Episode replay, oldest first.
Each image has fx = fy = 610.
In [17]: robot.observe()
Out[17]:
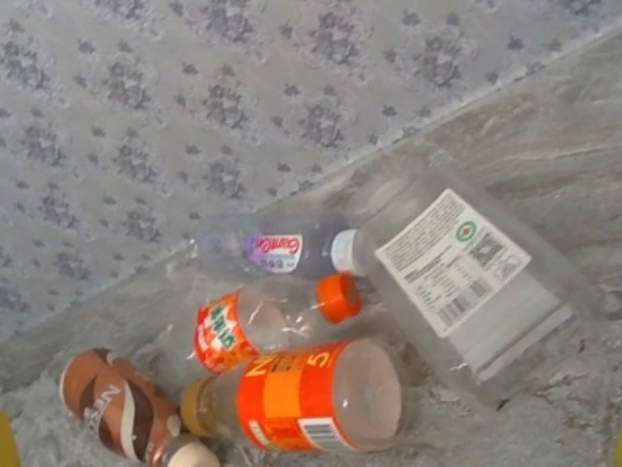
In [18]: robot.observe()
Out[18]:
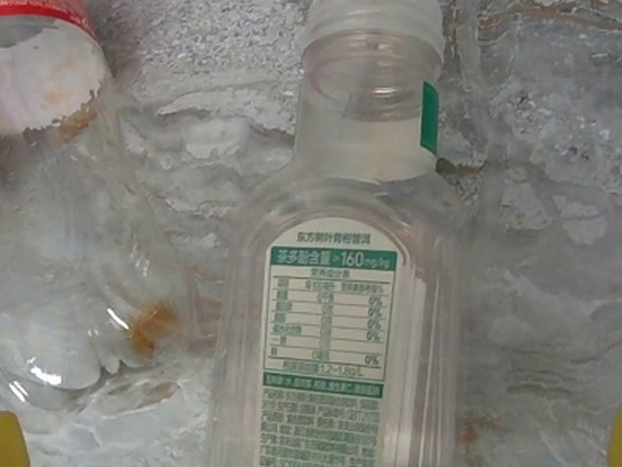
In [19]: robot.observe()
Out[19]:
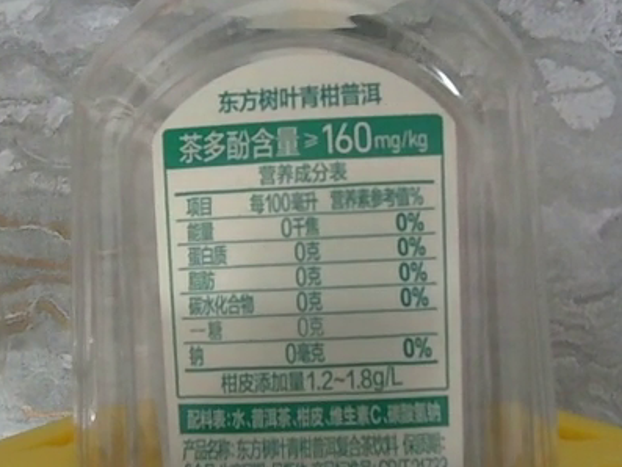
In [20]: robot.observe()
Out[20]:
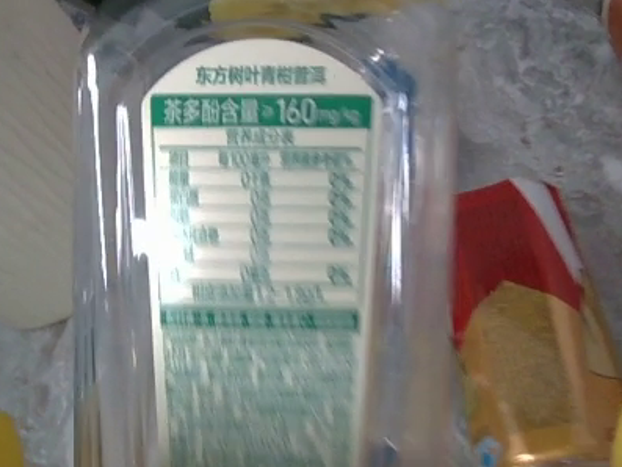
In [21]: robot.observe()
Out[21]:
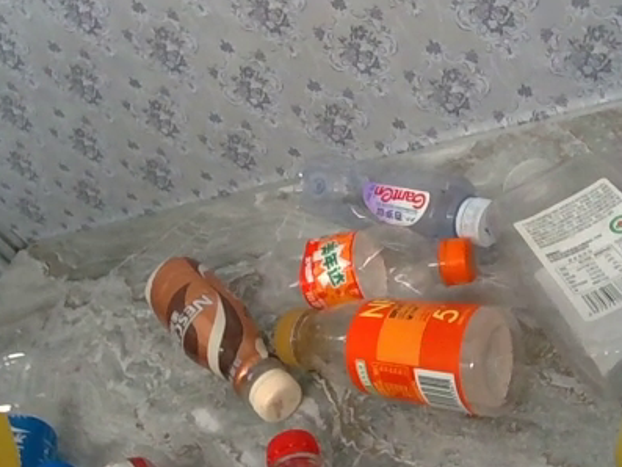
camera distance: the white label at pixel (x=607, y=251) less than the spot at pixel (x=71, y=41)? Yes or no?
yes
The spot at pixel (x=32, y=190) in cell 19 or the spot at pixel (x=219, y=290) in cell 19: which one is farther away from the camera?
the spot at pixel (x=32, y=190) in cell 19
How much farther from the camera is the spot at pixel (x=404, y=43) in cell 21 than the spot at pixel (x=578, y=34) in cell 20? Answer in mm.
79 mm
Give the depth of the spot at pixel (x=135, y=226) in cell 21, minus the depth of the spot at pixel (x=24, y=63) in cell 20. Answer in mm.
309 mm
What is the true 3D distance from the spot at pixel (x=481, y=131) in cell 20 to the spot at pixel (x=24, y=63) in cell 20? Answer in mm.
roughly 313 mm
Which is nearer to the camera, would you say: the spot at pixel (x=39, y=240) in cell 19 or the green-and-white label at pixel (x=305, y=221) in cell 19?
the green-and-white label at pixel (x=305, y=221) in cell 19
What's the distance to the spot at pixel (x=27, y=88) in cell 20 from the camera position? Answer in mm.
roughly 408 mm
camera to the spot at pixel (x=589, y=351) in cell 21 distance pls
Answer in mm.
roughly 292 mm
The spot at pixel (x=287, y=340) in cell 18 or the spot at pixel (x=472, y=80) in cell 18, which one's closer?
the spot at pixel (x=287, y=340) in cell 18
